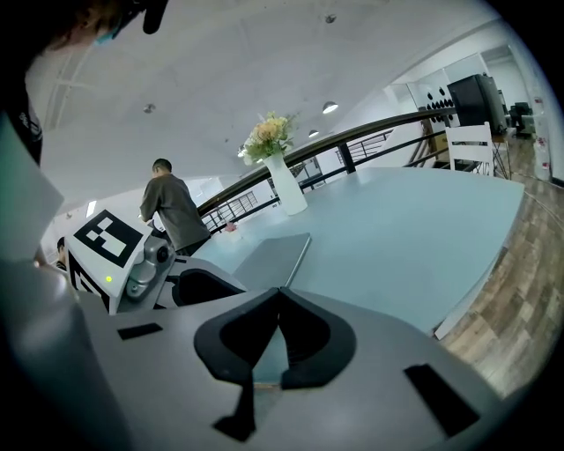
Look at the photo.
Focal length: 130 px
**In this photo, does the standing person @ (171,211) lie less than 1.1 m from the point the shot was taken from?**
yep

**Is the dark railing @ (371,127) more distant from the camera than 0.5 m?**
yep

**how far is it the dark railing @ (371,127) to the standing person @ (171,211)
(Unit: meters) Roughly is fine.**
1.51

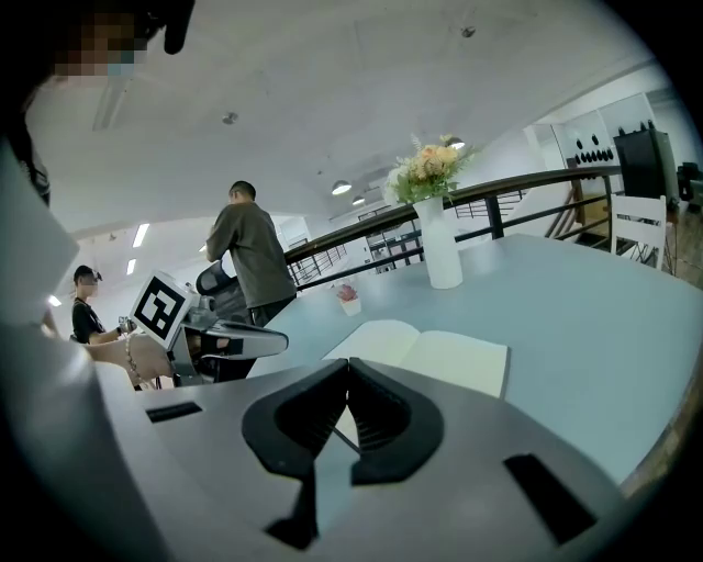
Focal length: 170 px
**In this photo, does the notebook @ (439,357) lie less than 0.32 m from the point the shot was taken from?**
yep

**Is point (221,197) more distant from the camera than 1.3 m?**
yep

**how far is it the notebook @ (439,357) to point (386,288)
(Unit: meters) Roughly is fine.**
0.36

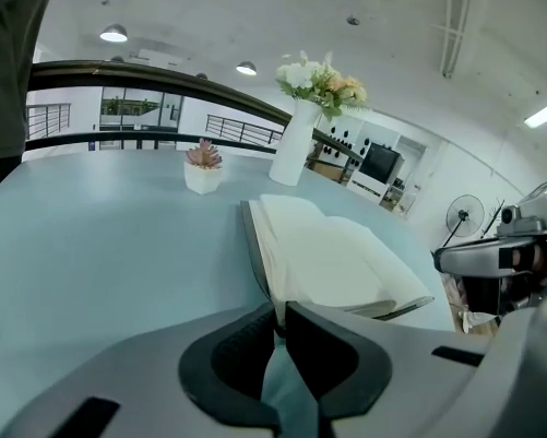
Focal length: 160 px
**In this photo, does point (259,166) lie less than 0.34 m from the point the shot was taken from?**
nope

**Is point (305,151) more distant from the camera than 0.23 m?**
yep

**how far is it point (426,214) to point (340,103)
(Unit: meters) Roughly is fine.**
3.48

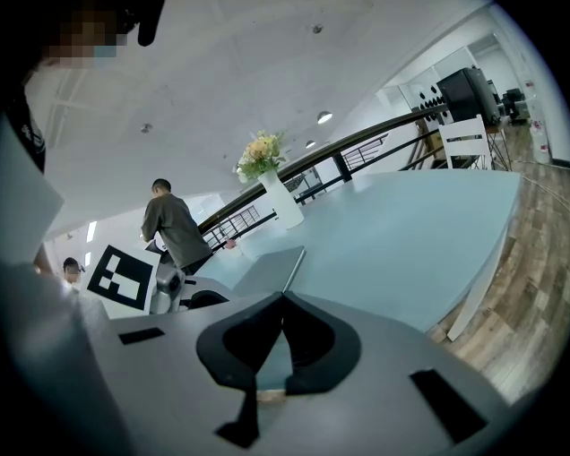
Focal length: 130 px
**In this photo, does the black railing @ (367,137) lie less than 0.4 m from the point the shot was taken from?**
nope

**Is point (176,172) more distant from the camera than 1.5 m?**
yep

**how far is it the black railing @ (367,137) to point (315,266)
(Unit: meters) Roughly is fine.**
1.05

